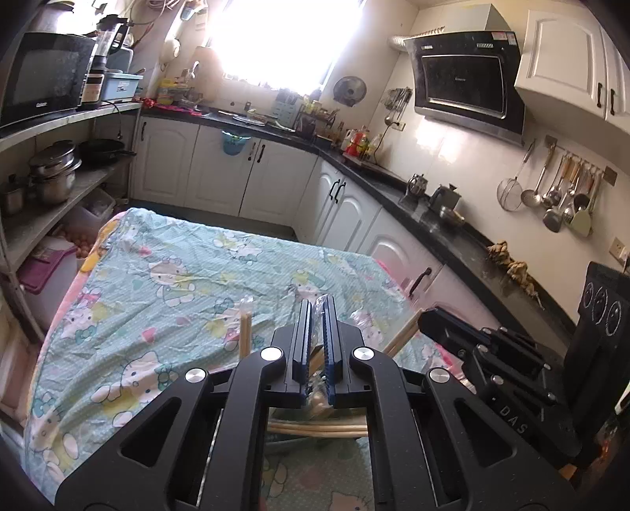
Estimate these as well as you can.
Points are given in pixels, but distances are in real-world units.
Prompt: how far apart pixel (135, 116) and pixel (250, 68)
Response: Close to 1.063 metres.

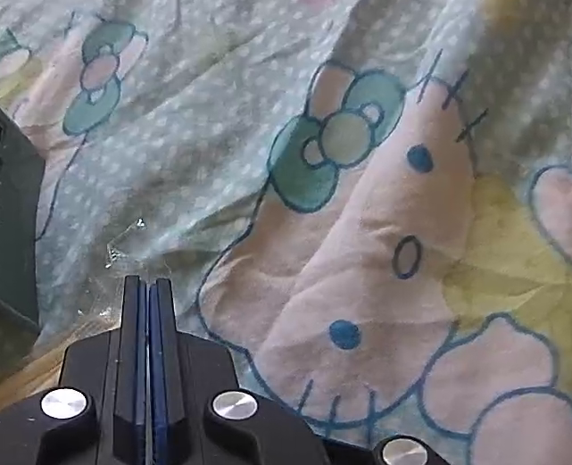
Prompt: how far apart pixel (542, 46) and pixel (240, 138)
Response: Close to 0.097 metres.

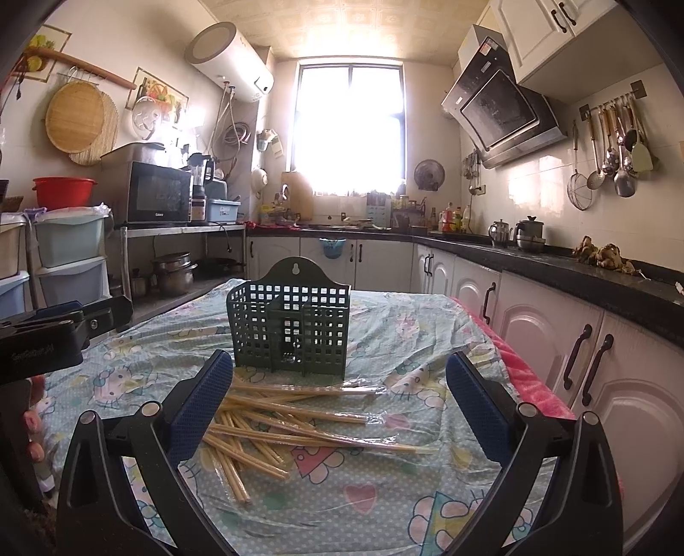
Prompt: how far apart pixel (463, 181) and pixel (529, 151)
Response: Close to 1.138 metres.

